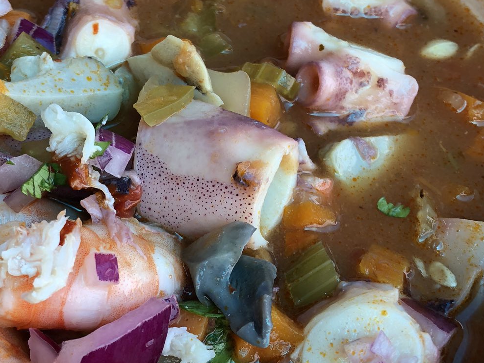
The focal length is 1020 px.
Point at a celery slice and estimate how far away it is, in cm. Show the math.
Location: (311, 276)
Endpoints: (298, 308), (323, 246)
Size in the image = √((323 - 298)² + (308 - 246)²) = 67 px
Real size ≈ 1.6 cm
Distance = focal length × real size / size in the image = 1020 × 1.6 / 67 = 24.4 cm
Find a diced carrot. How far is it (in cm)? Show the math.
Location: (277, 342)
Endpoints: (234, 360), (300, 326)
Size in the image = √((300 - 234)² + (360 - 326)²) = 74 px
Real size ≈ 1.8 cm
Distance = focal length × real size / size in the image = 1020 × 1.8 / 74 = 24.8 cm
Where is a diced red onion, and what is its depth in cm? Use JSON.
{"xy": [114, 350], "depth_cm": 21.8}
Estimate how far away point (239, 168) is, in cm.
24.4
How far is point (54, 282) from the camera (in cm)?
22.0
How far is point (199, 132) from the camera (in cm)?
25.1
